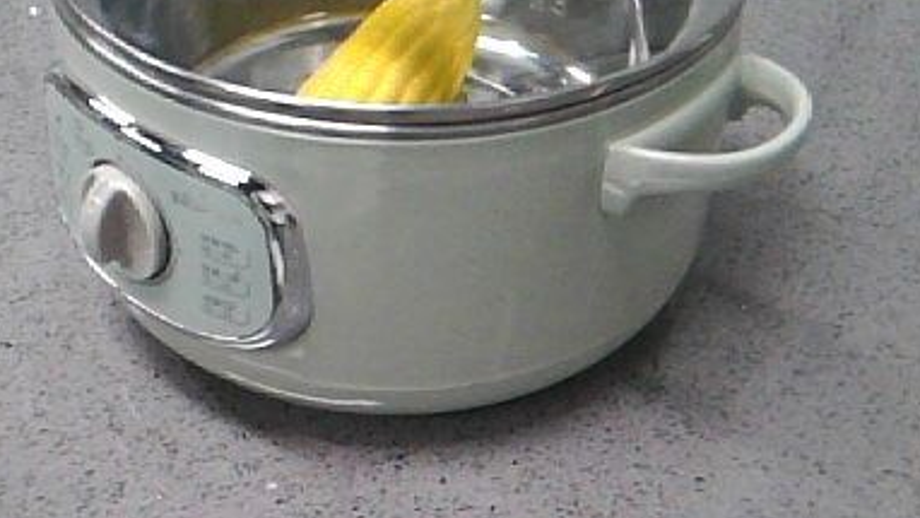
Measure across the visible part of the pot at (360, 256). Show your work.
True size: about 23.9 cm
Opposite edges: (49, 105), (808, 95)
Apparent size = sqrt((808 - 49)^2 + (105 - 95)^2) = 759 px
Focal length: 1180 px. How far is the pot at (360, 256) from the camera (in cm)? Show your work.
Distance from the camera = focal length * true size / apparent size = 1180 * 23.9 / 759 = 37.2 cm
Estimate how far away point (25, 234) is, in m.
0.508
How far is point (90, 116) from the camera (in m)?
0.372
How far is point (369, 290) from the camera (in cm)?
36.2
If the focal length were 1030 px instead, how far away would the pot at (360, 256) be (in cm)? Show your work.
Distance from the camera = focal length * true size / apparent size = 1030 * 23.9 / 759 = 32.4 cm
